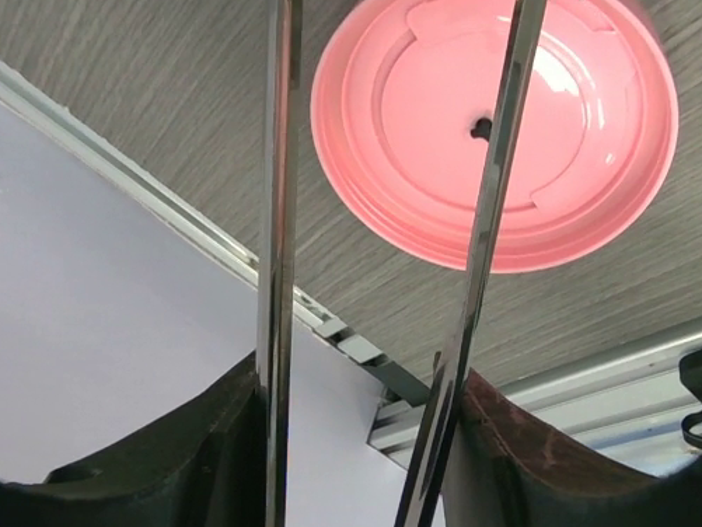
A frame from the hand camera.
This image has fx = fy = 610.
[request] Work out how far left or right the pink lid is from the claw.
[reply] Right by 1.6 cm
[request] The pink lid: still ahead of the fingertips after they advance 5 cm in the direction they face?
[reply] Yes
